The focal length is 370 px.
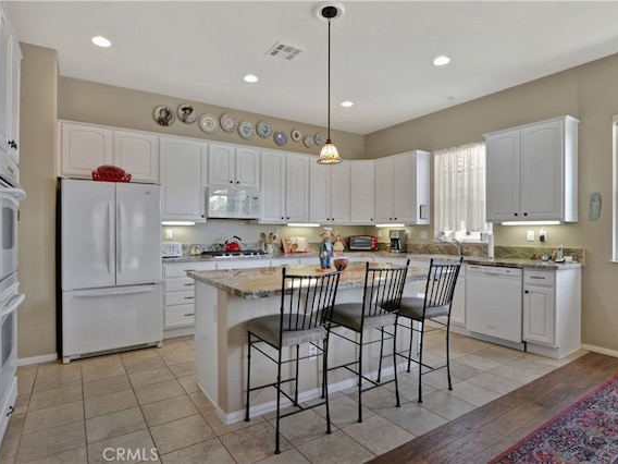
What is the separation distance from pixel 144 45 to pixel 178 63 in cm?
44

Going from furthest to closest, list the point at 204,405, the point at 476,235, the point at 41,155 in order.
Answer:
the point at 476,235 > the point at 41,155 > the point at 204,405

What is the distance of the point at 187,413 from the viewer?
259cm

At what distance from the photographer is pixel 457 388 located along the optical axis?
9.87 feet

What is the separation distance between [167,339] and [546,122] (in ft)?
16.1

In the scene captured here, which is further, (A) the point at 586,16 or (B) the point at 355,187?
(B) the point at 355,187

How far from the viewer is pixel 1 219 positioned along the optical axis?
2.13 metres

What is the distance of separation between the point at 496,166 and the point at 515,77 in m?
1.01

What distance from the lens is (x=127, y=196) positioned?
3848 mm

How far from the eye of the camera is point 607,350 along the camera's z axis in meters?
3.78

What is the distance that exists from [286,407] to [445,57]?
3.58 metres

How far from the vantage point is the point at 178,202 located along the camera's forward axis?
465cm

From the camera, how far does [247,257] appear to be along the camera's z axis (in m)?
4.85

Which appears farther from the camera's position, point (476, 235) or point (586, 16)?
point (476, 235)

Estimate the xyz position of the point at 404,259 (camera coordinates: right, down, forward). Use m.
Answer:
(1.33, 0.39, 5.18)

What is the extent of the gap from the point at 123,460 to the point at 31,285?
2.33 metres

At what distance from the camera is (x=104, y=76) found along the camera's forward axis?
429 cm

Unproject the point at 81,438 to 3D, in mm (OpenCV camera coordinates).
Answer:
(-1408, 1273, 2275)

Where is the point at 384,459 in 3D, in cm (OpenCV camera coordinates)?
(43, 128, 208)

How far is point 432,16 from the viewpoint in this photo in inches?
120

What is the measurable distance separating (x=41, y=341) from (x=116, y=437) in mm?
1919

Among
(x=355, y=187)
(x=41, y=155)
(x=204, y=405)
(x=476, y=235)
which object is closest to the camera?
(x=204, y=405)

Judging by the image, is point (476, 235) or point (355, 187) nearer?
point (476, 235)
